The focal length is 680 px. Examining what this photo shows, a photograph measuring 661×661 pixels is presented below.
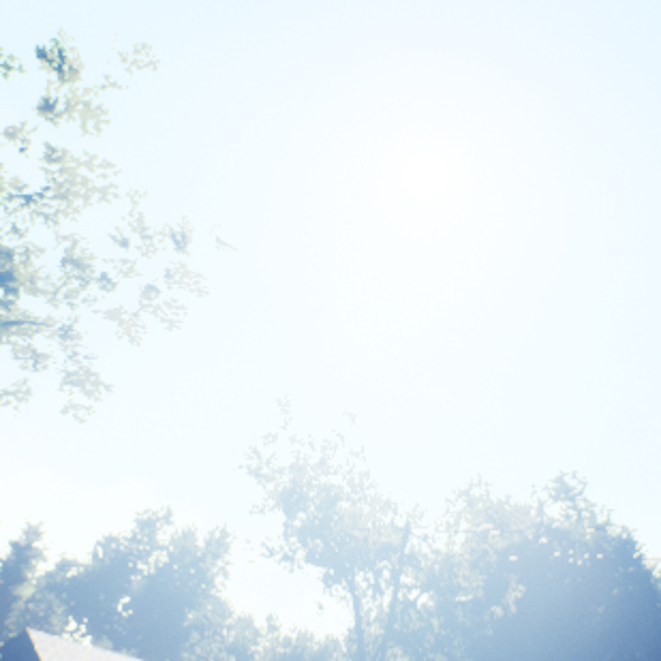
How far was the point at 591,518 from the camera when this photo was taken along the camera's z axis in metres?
62.7

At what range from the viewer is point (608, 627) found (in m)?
56.2

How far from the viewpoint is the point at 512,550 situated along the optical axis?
56.7 m

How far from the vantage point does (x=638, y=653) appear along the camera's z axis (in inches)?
2315

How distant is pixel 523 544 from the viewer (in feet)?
196

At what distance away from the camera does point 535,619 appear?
187ft

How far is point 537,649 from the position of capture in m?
56.9
